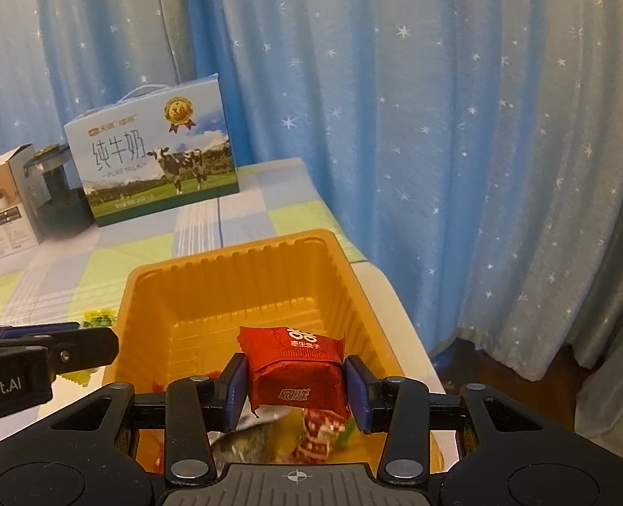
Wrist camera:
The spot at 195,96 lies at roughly 52.6 centimeters from the camera.
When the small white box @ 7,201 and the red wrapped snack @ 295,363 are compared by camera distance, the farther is the small white box.
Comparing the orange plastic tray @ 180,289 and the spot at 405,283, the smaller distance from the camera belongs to the orange plastic tray @ 180,289.
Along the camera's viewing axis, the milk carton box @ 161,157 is 56.3 centimeters out.
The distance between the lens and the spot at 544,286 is 89.1 centimeters.
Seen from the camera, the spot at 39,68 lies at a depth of 66.8 centimeters.
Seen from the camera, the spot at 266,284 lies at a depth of 37.8 centimeters.
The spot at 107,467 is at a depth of 4.9 centimeters.
